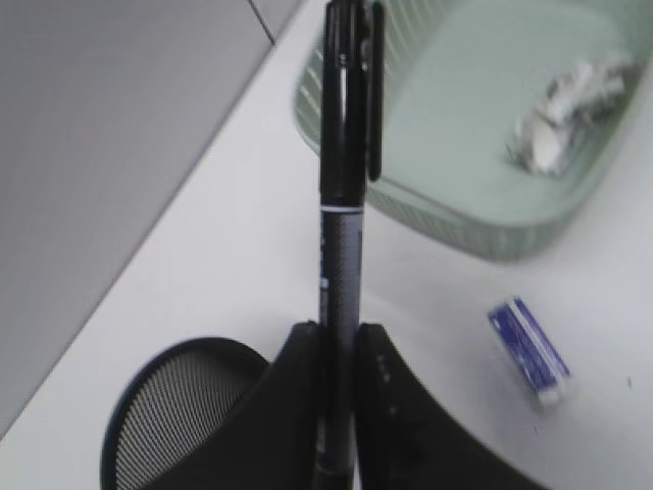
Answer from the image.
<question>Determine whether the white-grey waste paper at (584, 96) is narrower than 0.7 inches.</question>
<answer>no</answer>
